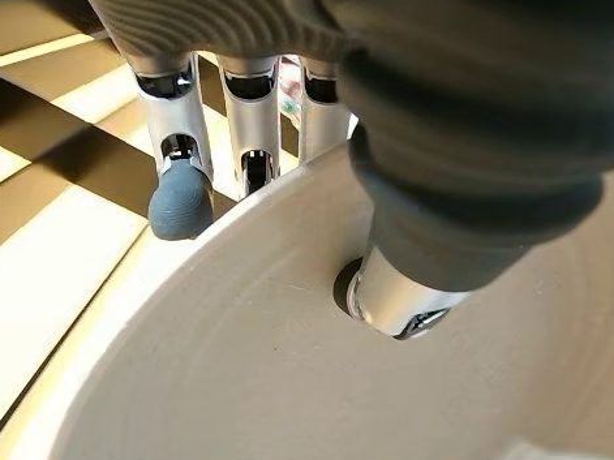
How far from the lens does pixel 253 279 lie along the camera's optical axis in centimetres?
10.2

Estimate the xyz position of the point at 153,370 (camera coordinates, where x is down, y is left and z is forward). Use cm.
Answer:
(3.6, 3.9, 10.1)

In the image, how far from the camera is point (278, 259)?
101mm

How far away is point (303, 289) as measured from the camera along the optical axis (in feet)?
0.375

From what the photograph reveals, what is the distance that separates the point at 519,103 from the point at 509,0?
0.012 metres

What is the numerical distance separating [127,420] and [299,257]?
0.063 meters

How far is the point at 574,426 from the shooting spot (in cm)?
19.3

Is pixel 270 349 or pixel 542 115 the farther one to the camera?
pixel 270 349

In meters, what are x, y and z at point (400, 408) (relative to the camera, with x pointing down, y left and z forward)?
(0.077, -0.040, 0.176)

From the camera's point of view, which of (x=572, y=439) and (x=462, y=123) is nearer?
(x=462, y=123)

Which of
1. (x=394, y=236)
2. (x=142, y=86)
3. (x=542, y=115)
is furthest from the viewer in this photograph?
(x=142, y=86)

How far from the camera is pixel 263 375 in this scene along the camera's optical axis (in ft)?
0.446

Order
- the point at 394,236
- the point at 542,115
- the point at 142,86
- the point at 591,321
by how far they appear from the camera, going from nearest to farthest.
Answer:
the point at 542,115 → the point at 394,236 → the point at 142,86 → the point at 591,321

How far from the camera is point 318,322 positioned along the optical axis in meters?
0.129

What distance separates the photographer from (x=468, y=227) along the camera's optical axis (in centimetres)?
6.5

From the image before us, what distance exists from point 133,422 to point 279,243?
0.212 ft

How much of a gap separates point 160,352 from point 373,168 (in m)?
0.069

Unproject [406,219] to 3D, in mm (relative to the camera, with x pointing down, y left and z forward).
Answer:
(-2, -17, 71)

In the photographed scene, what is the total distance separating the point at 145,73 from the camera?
11.2 cm

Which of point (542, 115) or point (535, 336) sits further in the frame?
point (535, 336)

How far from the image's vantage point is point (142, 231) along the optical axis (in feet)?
2.769

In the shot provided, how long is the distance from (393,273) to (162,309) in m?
0.052
